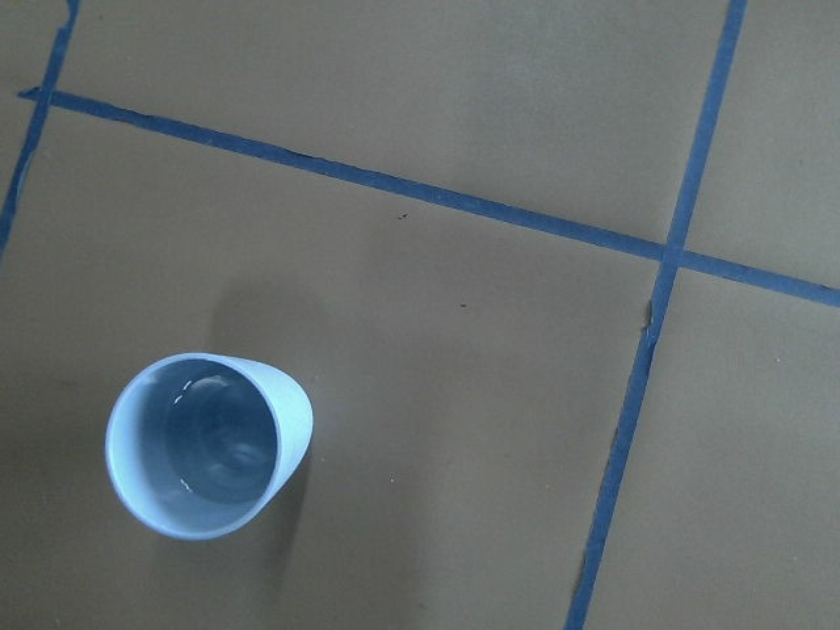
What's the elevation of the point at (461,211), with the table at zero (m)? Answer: 0.000
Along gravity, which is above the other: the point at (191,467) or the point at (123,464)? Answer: point at (123,464)
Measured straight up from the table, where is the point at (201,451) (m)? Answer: 0.031
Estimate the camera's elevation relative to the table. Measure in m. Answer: 0.361
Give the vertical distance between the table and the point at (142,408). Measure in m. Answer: 0.085
